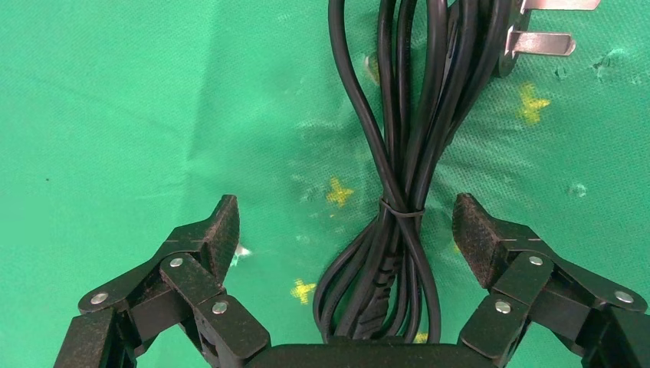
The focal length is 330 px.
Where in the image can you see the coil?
[402, 152]

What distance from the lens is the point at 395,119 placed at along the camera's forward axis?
0.128 meters

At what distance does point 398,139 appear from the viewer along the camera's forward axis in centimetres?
12.9
